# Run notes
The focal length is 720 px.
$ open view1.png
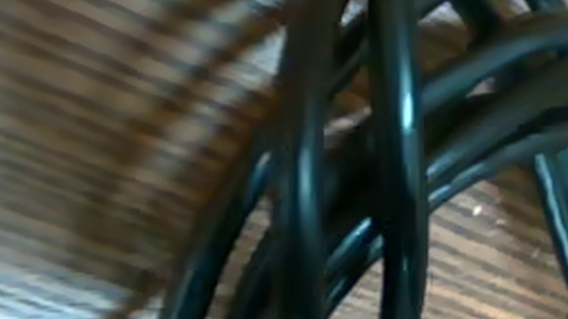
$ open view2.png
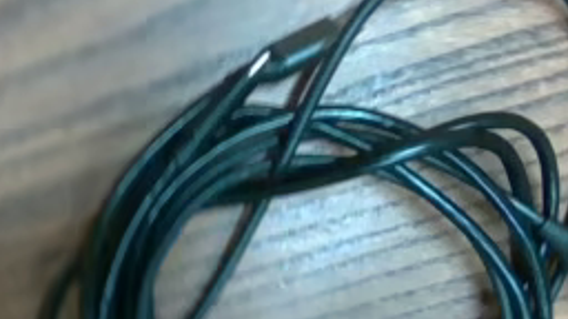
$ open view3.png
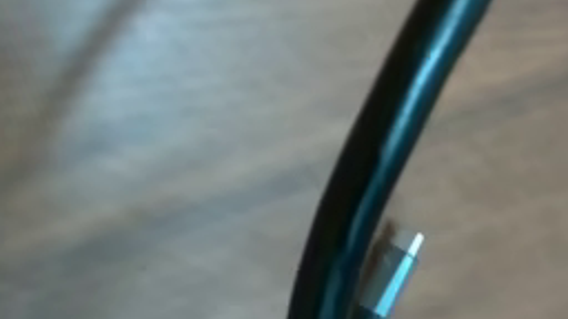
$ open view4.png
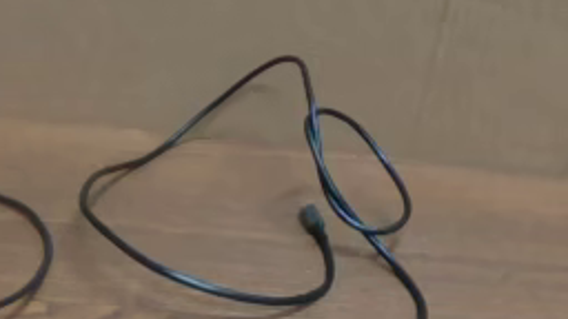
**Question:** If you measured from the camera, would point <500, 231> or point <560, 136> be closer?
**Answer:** Point <500, 231>

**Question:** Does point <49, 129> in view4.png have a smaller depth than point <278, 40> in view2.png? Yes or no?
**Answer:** No

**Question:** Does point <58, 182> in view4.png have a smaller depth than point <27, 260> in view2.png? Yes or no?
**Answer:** No

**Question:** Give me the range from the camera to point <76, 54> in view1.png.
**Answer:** 11.1 cm

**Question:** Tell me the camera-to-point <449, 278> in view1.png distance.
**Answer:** 13.0 cm

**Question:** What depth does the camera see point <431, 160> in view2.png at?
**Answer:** 21.6 cm

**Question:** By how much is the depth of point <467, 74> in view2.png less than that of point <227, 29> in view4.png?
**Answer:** 37.4 cm

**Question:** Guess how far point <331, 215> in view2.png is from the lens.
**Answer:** 21.4 cm

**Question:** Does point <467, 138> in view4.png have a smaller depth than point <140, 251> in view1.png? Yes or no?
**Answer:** No

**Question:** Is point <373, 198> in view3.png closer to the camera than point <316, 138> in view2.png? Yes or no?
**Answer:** Yes

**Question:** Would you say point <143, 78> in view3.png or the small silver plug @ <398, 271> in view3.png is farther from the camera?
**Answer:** The small silver plug @ <398, 271> in view3.png

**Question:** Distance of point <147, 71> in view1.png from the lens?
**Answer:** 11.4 cm

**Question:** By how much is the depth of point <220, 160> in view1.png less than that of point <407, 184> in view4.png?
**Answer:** 46.7 cm

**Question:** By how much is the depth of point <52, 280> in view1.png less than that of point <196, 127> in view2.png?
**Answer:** 9.1 cm

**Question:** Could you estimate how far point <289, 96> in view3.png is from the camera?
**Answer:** 20.8 cm

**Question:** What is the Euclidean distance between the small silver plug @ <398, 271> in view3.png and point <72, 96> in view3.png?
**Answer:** 11.1 cm

